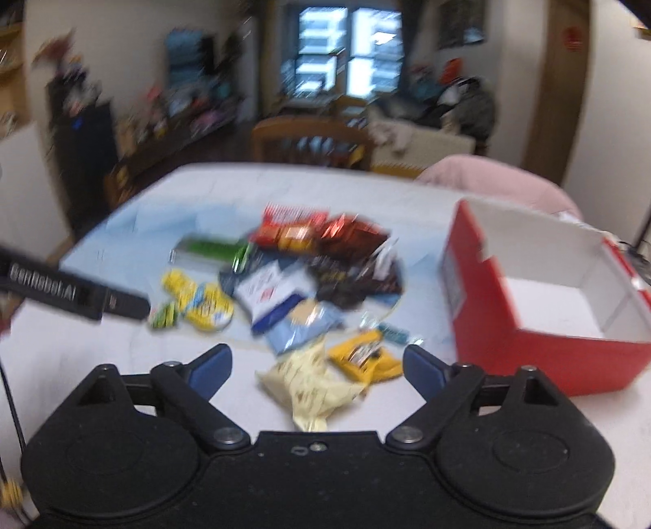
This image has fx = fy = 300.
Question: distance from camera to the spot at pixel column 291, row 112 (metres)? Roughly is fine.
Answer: Its depth is about 3.29 metres.

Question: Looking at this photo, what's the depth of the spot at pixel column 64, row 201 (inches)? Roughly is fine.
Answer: It's roughly 64 inches from the lens.

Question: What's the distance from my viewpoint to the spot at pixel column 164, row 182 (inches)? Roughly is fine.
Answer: About 25 inches.

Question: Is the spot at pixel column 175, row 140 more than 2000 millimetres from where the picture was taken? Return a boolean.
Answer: True

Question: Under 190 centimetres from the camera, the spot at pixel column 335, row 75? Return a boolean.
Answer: False

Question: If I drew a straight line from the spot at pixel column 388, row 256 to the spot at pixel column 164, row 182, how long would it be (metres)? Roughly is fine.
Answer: Approximately 0.56 metres.

